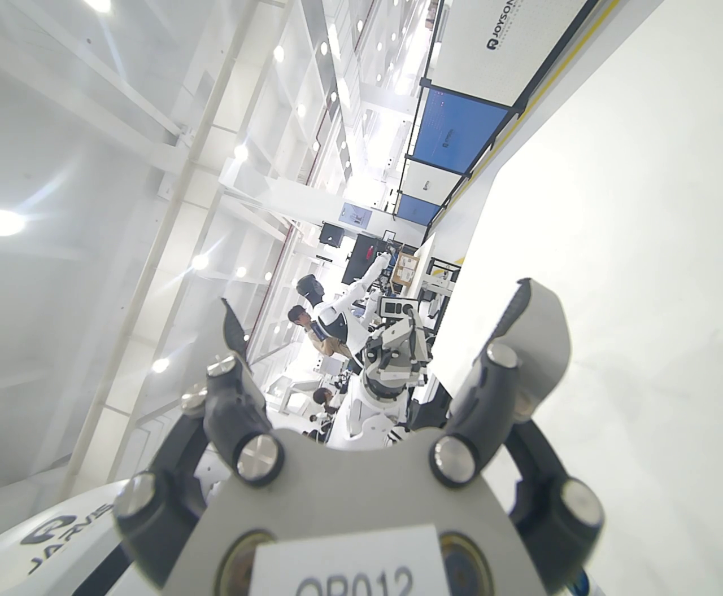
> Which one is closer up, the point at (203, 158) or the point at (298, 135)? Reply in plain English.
Looks like the point at (203, 158).
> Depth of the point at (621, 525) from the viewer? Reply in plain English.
Close to 0.6 feet.
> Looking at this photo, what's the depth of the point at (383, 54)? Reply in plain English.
I'd say 20.3 feet.
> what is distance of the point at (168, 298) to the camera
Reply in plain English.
About 16.0 feet from the camera.
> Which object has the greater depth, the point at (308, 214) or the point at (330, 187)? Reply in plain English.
The more distant is the point at (330, 187).
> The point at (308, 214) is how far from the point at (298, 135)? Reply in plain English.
I get 8.7 feet.
